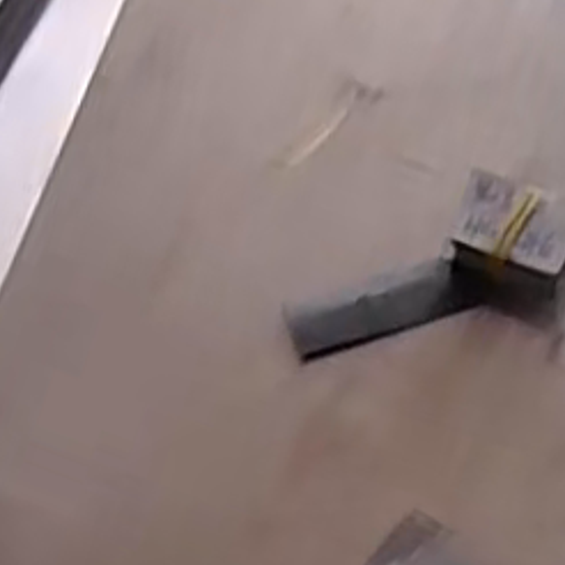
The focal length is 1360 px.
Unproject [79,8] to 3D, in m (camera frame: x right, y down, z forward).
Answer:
(-0.102, -0.137, 0.719)

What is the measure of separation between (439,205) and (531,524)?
0.538 feet

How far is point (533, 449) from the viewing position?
0.569 m

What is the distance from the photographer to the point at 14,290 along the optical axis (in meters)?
0.644

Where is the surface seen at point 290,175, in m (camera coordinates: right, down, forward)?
(0.004, -0.050, 0.660)

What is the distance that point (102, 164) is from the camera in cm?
67.5

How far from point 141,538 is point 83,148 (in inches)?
8.14

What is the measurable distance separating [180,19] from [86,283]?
0.508 ft

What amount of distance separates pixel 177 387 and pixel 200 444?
31 millimetres

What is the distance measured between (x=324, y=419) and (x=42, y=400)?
0.419 ft

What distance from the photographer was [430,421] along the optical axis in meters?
0.582

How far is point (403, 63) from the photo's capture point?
0.689 metres

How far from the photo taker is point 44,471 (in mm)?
592

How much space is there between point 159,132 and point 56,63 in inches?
2.72

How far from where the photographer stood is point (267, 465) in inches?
22.84

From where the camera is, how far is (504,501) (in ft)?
1.831

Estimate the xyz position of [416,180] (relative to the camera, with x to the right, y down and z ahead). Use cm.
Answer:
(6.4, -4.8, 64.8)

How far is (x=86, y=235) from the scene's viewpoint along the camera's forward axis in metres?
0.654
